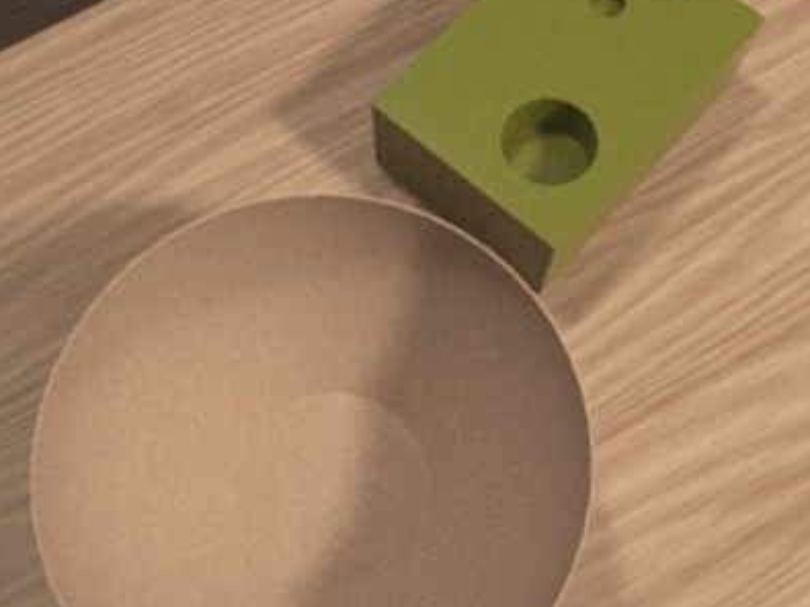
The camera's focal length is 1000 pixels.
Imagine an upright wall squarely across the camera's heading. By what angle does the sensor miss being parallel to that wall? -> 71 deg.
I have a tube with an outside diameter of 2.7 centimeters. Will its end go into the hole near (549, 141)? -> Yes.
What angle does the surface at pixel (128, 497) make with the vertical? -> 35 deg.
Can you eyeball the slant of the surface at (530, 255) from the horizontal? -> 90 deg.
